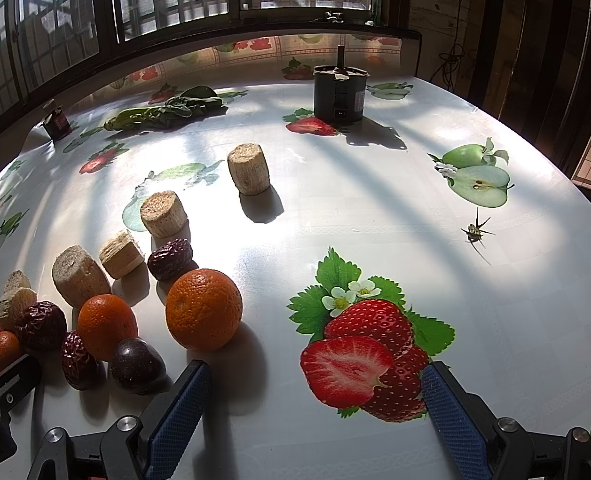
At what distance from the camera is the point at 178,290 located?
11.0cm

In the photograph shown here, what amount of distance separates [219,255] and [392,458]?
134 mm

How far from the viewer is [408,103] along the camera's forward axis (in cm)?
34.6

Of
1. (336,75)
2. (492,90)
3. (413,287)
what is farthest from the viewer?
(492,90)

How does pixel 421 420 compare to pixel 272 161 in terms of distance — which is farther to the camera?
pixel 272 161

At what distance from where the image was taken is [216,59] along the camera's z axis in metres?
0.479

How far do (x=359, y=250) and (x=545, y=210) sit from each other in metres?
0.155

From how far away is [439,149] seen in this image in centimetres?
25.3

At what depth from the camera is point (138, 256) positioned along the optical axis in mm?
152

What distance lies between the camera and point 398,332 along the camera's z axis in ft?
0.395

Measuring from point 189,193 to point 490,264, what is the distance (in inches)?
8.47

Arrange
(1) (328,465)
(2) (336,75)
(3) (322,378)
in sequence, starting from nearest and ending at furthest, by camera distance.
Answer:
1. (1) (328,465)
2. (3) (322,378)
3. (2) (336,75)

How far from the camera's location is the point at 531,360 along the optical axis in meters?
0.100

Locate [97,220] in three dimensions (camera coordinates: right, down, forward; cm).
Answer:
(-16.4, -2.3, 19.8)

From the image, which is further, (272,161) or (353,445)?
(272,161)

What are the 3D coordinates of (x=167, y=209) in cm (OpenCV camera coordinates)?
(-7.9, -2.1, 16.5)

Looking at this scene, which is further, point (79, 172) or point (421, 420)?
point (79, 172)

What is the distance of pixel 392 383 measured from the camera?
0.338ft

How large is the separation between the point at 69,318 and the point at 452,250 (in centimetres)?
24.0

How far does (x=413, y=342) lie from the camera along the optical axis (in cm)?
11.6

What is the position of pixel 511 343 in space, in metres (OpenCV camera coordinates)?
(0.110, 0.048, 0.109)

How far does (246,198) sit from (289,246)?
58 millimetres

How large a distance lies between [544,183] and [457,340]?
167 mm
